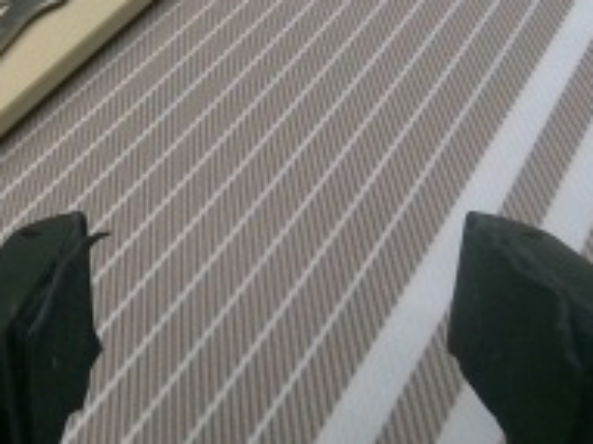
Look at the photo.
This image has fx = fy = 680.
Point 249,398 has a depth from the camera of 16 cm.
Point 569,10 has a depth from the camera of 25 cm.
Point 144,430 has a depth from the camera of 15 cm.
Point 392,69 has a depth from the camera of 24 cm.
